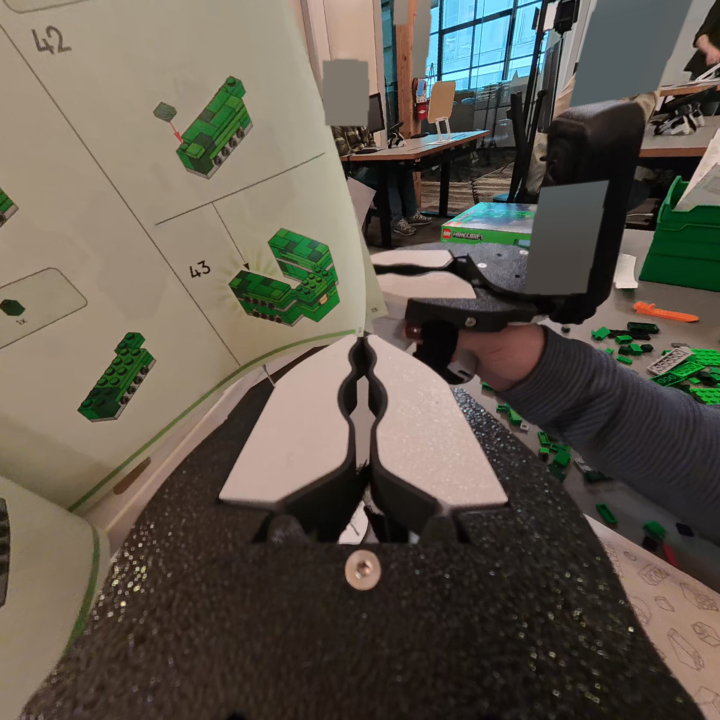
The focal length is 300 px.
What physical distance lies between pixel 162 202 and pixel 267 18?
3.43 inches

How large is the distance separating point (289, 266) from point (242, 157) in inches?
1.98

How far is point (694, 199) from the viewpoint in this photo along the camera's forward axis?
483 mm

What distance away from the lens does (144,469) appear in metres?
0.143

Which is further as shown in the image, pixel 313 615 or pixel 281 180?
pixel 281 180

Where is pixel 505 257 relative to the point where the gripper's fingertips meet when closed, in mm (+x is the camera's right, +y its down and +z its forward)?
(101, -62, 66)

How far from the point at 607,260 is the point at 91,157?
257 millimetres

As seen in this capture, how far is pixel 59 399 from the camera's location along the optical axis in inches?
4.78

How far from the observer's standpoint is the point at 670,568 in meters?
0.211

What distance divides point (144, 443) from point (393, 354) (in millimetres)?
127

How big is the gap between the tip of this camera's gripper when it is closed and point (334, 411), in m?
0.063

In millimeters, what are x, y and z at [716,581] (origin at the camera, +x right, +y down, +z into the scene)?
(258, 161, 219)

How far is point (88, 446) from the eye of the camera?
0.128m

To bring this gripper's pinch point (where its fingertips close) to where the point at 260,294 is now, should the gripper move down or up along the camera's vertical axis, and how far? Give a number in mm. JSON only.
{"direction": "up", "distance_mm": 22}

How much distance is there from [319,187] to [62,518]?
6.48 inches

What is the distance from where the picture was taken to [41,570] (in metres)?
0.089

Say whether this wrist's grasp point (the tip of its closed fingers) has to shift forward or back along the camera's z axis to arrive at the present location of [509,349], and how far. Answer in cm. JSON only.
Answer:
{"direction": "forward", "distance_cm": 5.9}

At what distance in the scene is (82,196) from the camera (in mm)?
119

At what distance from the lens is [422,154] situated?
7.068 ft

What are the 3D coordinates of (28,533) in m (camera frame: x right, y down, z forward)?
(-0.102, 0.053, 0.093)

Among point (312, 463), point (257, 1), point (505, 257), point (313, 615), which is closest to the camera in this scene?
point (313, 615)

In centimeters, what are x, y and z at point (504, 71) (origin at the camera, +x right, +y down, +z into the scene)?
(233.1, -467.1, 488.4)

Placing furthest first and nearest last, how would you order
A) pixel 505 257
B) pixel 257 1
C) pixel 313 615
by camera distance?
1. pixel 505 257
2. pixel 257 1
3. pixel 313 615

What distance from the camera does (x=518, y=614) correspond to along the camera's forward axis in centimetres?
4.5

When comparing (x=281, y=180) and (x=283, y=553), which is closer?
(x=283, y=553)

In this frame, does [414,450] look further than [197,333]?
No

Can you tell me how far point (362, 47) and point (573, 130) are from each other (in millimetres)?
5520
